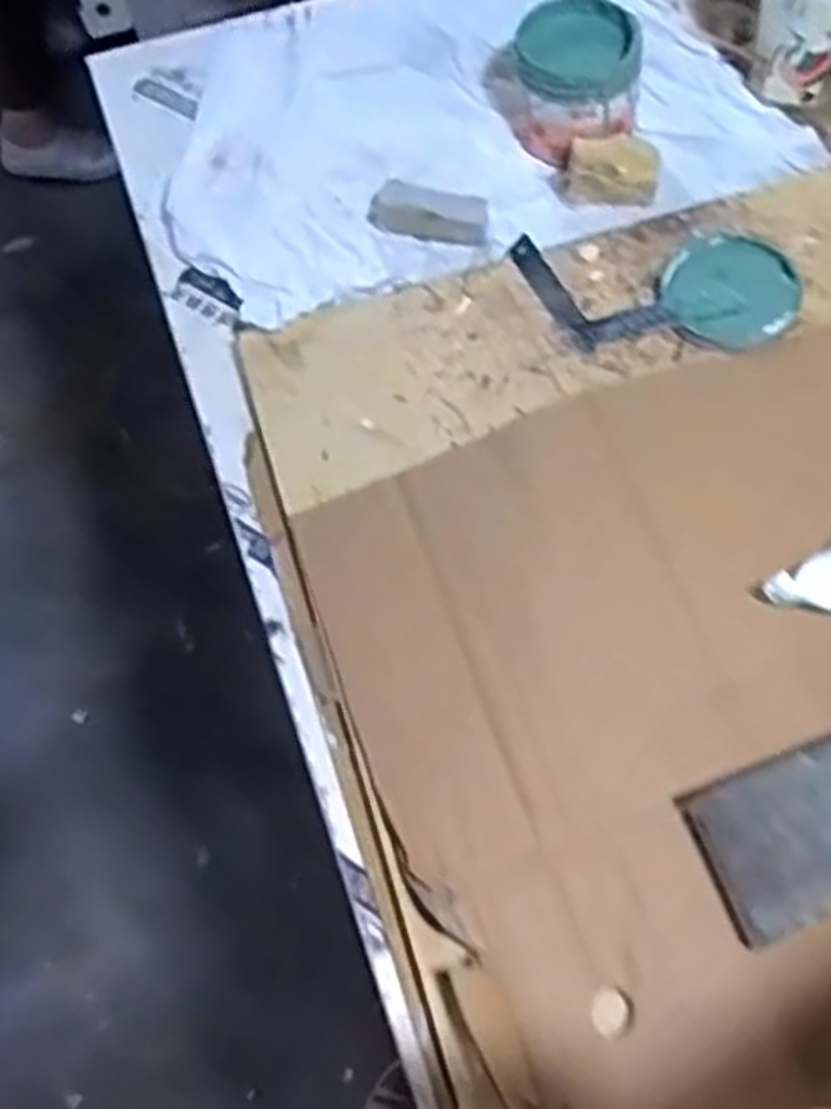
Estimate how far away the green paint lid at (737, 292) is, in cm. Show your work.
Opposite edges: (655, 292), (802, 292)
True size ≈ 8.9 cm
Apparent size = 802 − 655 = 147 px
Focal length ≈ 1030 px
Distance from the camera = focal length × true size ÷ apparent size = 1030 × 8.9 ÷ 147 = 62.4 cm
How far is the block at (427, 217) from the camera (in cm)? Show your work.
Opposite edges: (370, 201), (487, 226)
True size ≈ 7.8 cm
Apparent size = √((487 − 370)² + (226 − 201)²) = 120 px
Distance from the camera = focal length × true size ÷ apparent size = 1030 × 7.8 ÷ 120 = 67.0 cm
